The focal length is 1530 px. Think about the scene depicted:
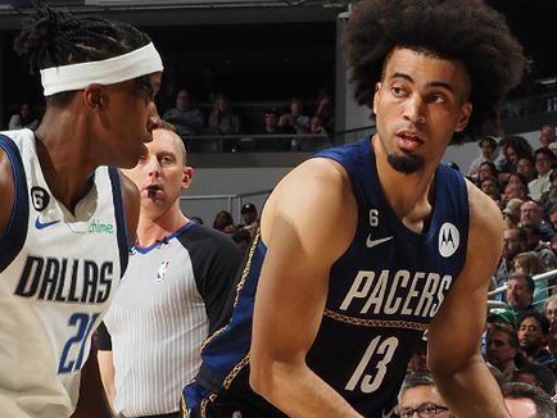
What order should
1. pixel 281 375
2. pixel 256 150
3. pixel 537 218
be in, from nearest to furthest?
pixel 281 375
pixel 537 218
pixel 256 150

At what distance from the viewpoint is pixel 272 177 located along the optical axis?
76.5 ft

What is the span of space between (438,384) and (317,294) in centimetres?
71

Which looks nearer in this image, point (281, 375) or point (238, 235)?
point (281, 375)

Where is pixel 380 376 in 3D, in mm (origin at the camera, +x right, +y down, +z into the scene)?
(282, 464, 4242)

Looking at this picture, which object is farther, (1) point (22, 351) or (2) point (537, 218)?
(2) point (537, 218)

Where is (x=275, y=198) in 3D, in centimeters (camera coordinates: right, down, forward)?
(-1, -3, 409)

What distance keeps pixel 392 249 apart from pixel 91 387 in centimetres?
98

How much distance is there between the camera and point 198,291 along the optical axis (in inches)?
237

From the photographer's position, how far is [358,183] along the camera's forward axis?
13.4ft

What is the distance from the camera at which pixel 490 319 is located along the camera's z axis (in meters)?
9.79

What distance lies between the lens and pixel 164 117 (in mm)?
24917

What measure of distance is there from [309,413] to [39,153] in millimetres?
1001

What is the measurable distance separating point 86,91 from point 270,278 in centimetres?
73

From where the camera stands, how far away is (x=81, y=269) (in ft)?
13.2

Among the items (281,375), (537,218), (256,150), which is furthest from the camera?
(256,150)

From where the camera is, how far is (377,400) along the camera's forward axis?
169 inches

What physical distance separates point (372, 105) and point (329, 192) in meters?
0.53

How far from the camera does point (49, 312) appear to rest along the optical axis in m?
3.98

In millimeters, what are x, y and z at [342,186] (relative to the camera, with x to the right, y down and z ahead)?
(168, -59, 4056)

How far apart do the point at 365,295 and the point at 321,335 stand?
0.16m

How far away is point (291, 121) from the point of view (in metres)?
24.5

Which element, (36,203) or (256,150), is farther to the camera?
(256,150)
